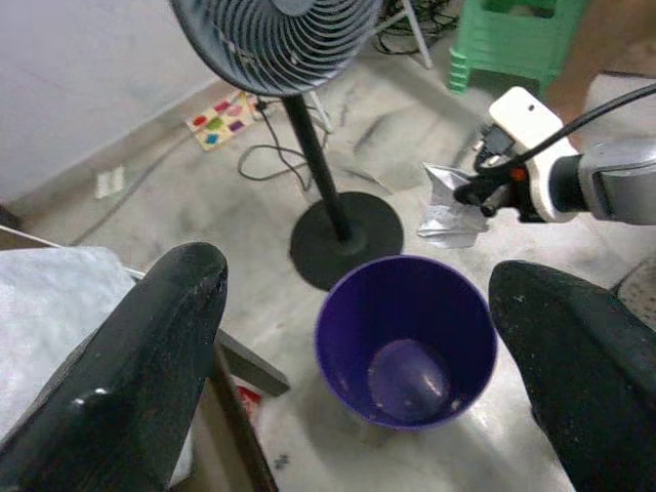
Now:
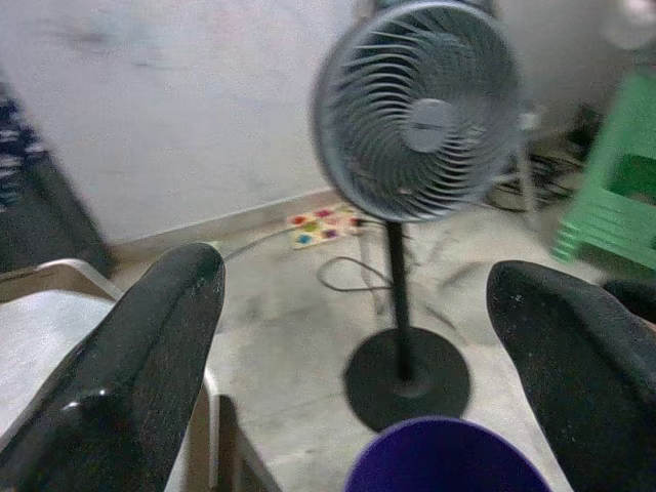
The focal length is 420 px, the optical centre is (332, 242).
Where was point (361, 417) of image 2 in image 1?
[315, 284]
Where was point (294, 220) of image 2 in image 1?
[196, 122]
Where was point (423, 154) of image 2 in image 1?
[300, 17]
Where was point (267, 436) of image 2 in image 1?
[239, 325]
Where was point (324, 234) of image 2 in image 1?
[230, 127]
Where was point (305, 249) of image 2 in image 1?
[217, 148]
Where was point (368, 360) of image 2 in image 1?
[308, 234]
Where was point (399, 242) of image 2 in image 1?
[306, 115]
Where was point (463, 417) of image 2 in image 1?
[401, 253]
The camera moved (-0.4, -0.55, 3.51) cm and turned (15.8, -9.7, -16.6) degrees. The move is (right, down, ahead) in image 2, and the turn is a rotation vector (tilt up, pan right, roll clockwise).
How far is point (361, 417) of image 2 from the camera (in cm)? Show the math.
Match in image 1: (315, 284)
Lens distortion: small
Without the rotation = (315, 284) rotated by (-15.8, 9.7, 16.6) degrees = (357, 410)
Disparity in y = 410 − 417 = -7 px, too small to triangulate
Estimated depth ≈ 91.4 cm
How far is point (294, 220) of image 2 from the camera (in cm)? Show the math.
Match in image 1: (196, 122)
Lens distortion: small
Without the rotation = (196, 122) rotated by (-15.8, 9.7, 16.6) degrees = (295, 221)
Disparity in x = 295 − 294 = 1 px, too small to triangulate
Estimated depth ≈ 151.9 cm
